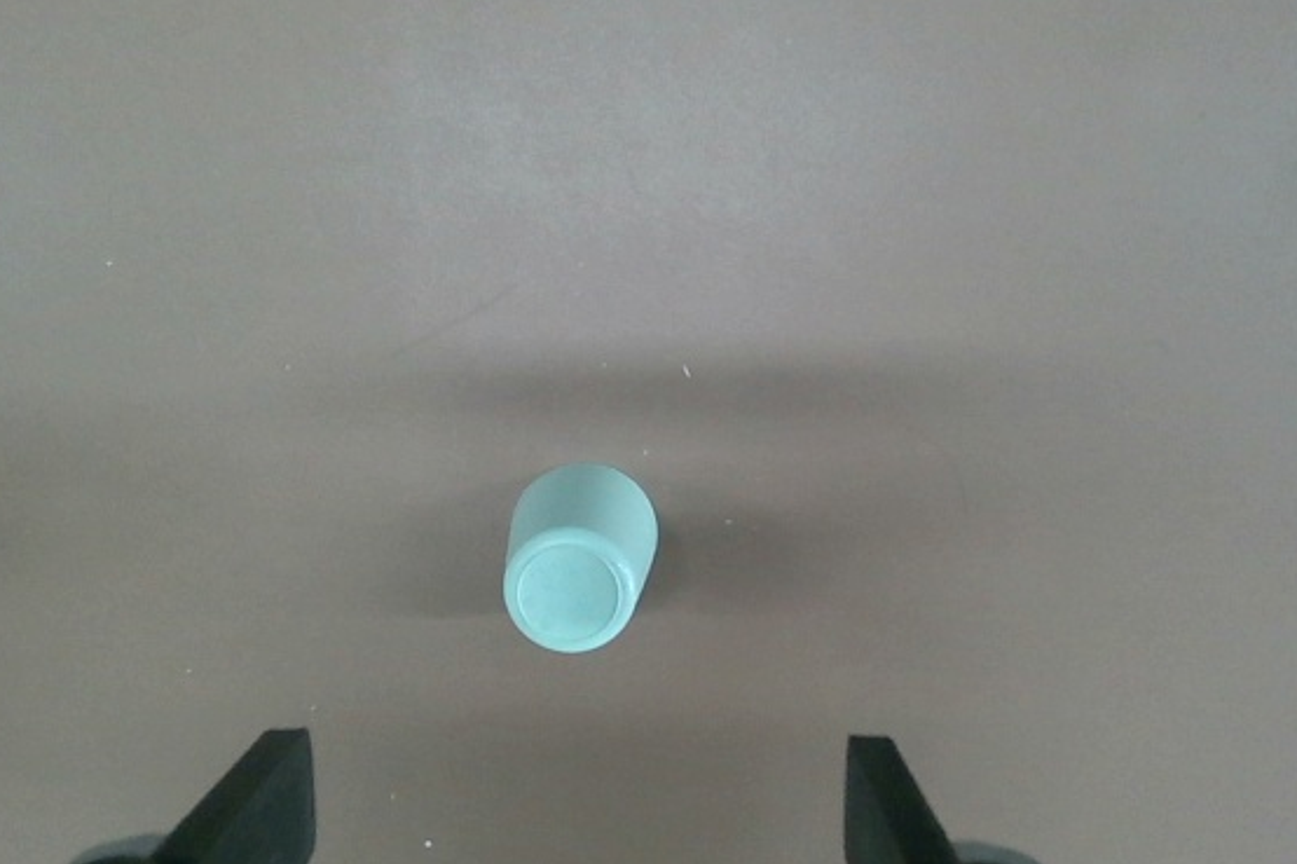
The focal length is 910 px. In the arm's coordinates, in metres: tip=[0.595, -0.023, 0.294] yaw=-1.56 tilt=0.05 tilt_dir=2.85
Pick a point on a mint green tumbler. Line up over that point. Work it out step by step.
Mint green tumbler: at (584, 535)
Where the gripper would land: (630, 452)
Gap right in the image ≈ -0.018 m
Gap up in the image ≈ -0.021 m
Image right, in the arm's axes = (cos(yaw), sin(yaw)) = (cos(-1.56), sin(-1.56)) = (0.011, -1.000)
Image up, in the arm's axes = (-sin(yaw), cos(yaw)) = (1.000, 0.011)
Move = gap right × image right + gap up × image up = -0.018 × (0.011, -1.000) + (-0.021) × (1.000, 0.011) = (-0.021, 0.018) m
New position = tip + move = (0.595, -0.023) + (-0.021, 0.018) = (0.574, -0.005) m
Length of the move = √((-0.021)² + 0.018²) = 0.028 m
Lined up before moving (within 0.02 m)? 0.028 ≥ 0.02, so no
